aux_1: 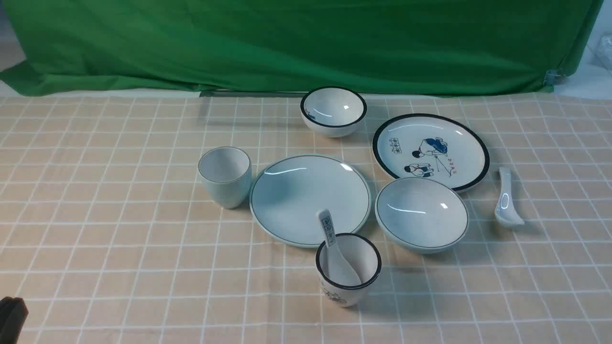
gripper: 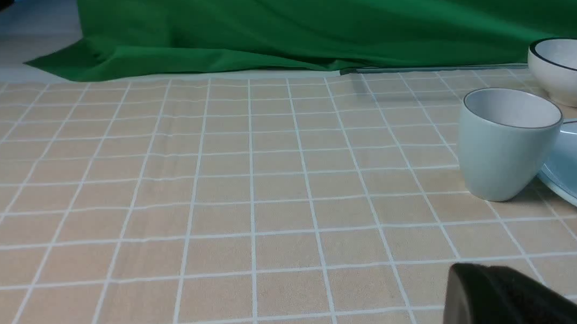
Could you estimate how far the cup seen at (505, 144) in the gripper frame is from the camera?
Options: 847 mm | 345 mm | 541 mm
345 mm
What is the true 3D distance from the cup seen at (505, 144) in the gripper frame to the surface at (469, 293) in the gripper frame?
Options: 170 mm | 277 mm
277 mm
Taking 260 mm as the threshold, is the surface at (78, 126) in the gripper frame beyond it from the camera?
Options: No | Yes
Yes
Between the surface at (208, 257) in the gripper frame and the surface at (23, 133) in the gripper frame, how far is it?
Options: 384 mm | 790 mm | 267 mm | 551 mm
267 mm
